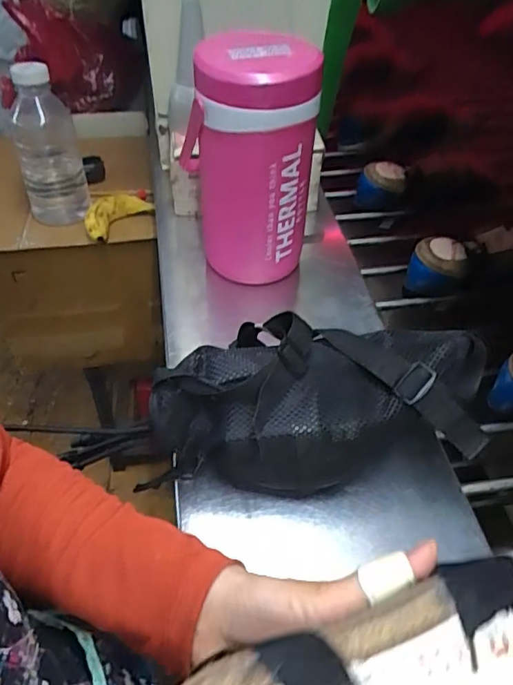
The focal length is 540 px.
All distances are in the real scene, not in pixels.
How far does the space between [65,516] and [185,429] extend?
0.393 ft

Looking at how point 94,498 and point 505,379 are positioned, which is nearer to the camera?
point 94,498

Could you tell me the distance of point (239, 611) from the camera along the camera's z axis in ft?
0.824

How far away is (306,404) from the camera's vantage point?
410mm

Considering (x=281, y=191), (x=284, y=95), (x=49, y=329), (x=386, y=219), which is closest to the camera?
(x=284, y=95)

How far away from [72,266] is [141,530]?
0.637m

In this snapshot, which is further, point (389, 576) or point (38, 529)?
point (38, 529)

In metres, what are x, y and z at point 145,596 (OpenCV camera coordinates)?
(-0.057, 0.130, 0.278)

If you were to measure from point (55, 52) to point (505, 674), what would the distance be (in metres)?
1.081

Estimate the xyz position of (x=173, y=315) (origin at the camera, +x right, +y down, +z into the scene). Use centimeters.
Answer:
(-9.2, -3.0, 59.9)

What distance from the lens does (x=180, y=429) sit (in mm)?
418

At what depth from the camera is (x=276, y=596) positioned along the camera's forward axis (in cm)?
25.1

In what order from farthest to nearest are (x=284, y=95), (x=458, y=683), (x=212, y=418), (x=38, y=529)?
1. (x=284, y=95)
2. (x=212, y=418)
3. (x=38, y=529)
4. (x=458, y=683)

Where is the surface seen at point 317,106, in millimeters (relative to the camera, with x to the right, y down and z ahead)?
(57, -220, 505)

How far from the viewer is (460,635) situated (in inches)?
8.44

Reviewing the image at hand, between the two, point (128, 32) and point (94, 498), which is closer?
point (94, 498)

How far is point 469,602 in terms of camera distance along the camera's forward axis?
0.224 m

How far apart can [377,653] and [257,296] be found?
0.468 m

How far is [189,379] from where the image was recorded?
1.343ft

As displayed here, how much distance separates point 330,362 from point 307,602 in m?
0.227

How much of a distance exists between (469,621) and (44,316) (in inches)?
33.40

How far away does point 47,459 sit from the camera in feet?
1.201

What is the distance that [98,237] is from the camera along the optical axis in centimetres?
78.8
